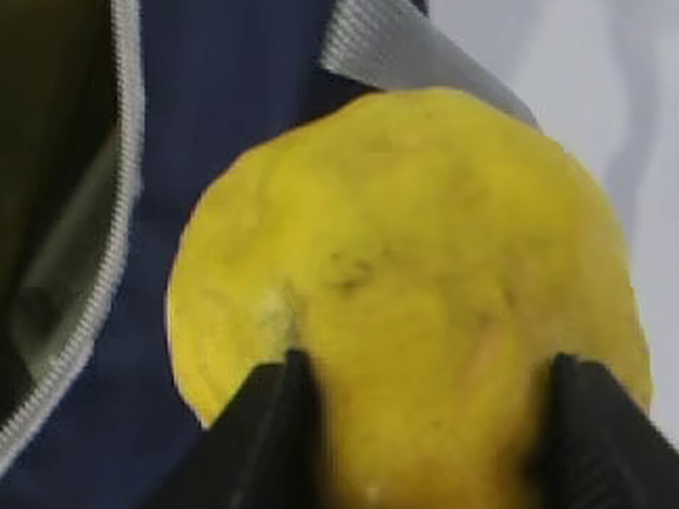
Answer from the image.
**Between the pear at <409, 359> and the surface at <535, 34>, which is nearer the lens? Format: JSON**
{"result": "pear at <409, 359>"}

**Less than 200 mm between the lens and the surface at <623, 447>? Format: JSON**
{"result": true}

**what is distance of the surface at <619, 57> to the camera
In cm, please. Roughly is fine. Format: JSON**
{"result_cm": 35}

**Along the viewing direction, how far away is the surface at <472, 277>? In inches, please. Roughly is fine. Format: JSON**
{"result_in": 5}

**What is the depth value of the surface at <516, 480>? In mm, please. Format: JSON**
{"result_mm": 106}

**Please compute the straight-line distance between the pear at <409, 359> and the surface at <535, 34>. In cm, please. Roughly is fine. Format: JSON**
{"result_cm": 29}

